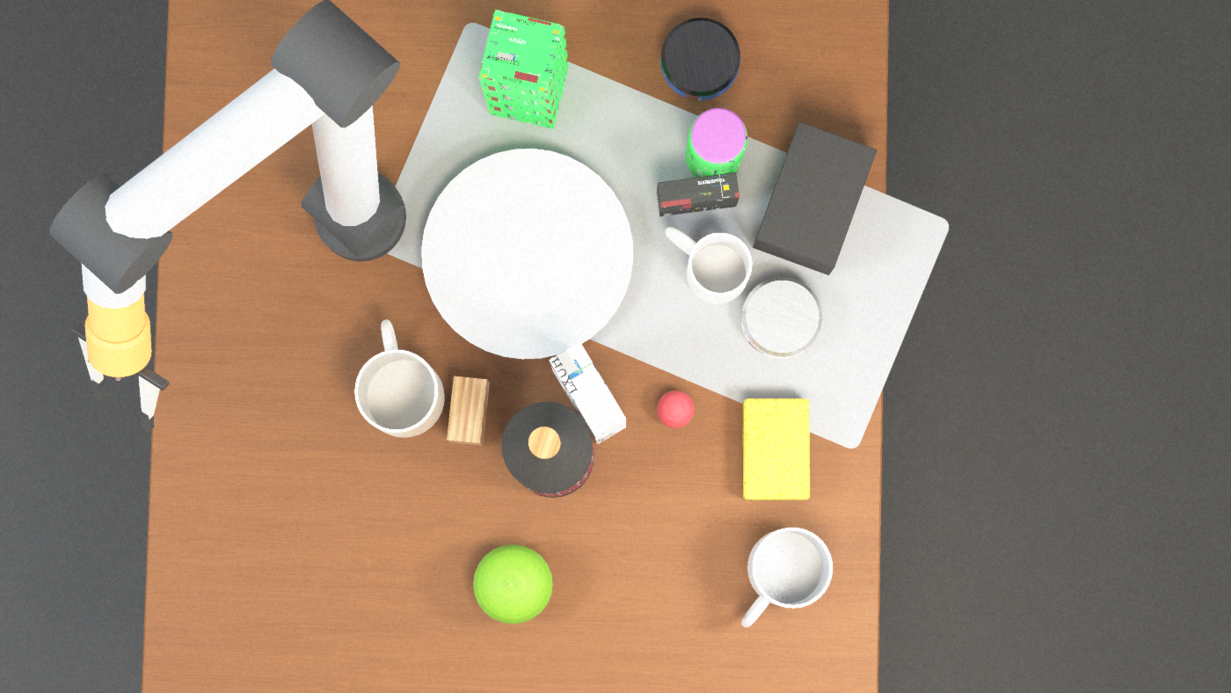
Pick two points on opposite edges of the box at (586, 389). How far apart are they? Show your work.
True size ~ 9.8 cm
Edge pixels: (563, 351), (613, 435)
Size in pixels = sqrt((613 - 563)**2 + (435 - 351)**2) = 98 px
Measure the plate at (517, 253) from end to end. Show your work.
True size ~ 22.4 cm
Edge pixels: (422, 253), (632, 253)
Size in pixels = 632 - 422 = 210 px
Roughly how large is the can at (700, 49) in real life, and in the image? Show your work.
True size ~ 8.9 cm
Edge pixels: (700, 18), (700, 100)
Size in pixels = 100 - 18 = 82 px
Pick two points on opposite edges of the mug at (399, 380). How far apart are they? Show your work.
True size ~ 8.6 cm
Edge pixels: (362, 414), (422, 360)
Size in pixels = sqrt((422 - 362)**2 + (414 - 360)**2) = 81 px
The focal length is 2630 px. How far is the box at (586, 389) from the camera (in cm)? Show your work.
Distance = focal length * true size / size in pixels = 2630 * 9.8 / 98 = 263.0 cm
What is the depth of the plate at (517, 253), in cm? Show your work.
Distance = focal length * true size / size in pixels = 2630 * 22.4 / 210 = 280.5 cm
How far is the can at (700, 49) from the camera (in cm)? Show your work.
Distance = focal length * true size / size in pixels = 2630 * 8.9 / 82 = 285.5 cm
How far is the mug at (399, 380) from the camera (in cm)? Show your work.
Distance = focal length * true size / size in pixels = 2630 * 8.6 / 81 = 279.2 cm
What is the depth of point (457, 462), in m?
2.799
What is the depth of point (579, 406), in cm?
263.4
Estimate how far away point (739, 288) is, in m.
2.730
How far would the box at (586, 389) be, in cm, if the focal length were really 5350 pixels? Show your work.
Distance = focal length * true size / size in pixels = 5350 * 9.8 / 98 = 535.0 cm
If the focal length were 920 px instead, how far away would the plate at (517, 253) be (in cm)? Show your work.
Distance = focal length * true size / size in pixels = 920 * 22.4 / 210 = 98.1 cm
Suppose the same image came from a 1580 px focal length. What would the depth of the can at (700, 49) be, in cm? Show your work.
Distance = focal length * true size / size in pixels = 1580 * 8.9 / 82 = 171.5 cm
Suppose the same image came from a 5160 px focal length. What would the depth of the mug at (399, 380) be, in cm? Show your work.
Distance = focal length * true size / size in pixels = 5160 * 8.6 / 81 = 547.9 cm
